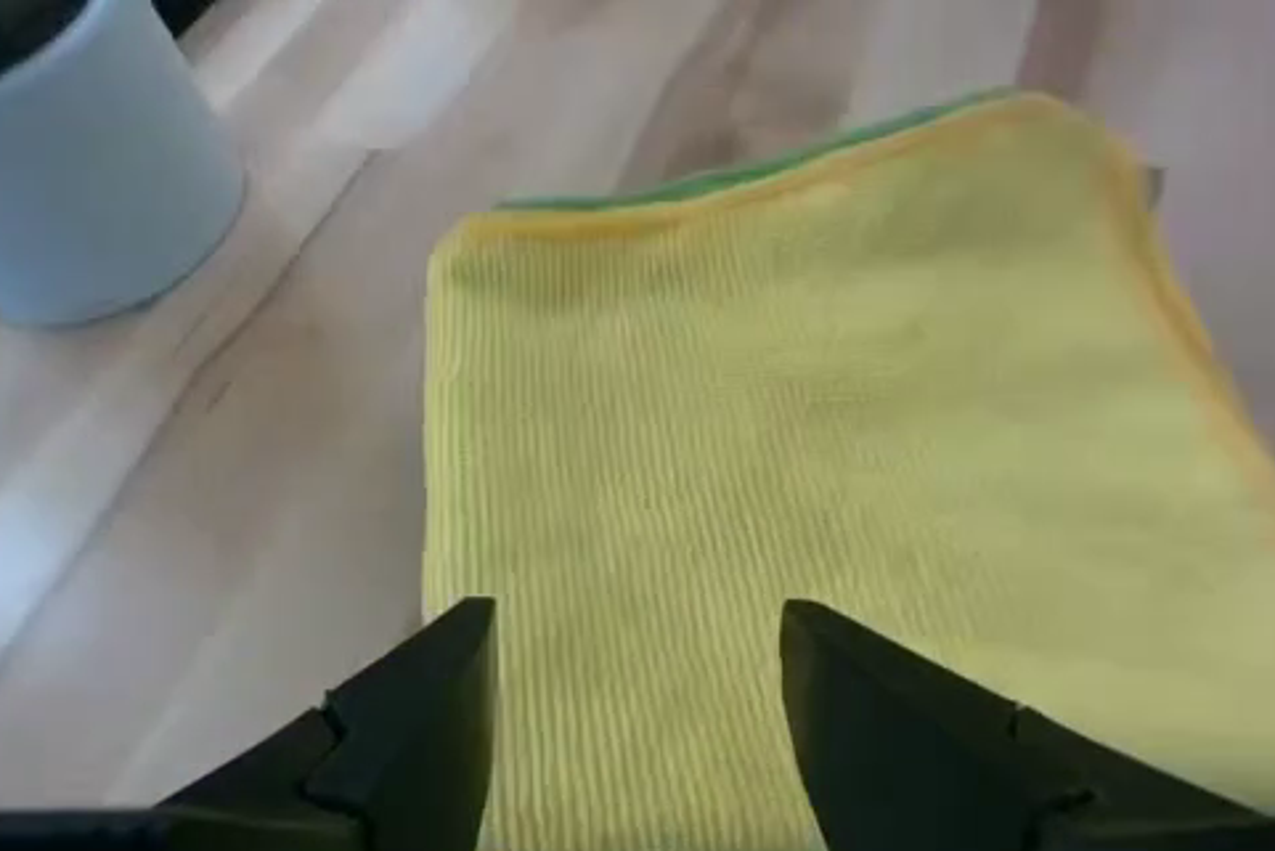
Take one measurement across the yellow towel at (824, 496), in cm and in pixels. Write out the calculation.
Actual size ≈ 14.9 cm
Endpoints: (428, 544), (1257, 445)
Size in the image = √((1257 − 428)² + (544 − 445)²) = 835 px
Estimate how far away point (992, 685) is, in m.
0.134
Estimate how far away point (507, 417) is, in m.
0.176
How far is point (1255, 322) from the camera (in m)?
0.202
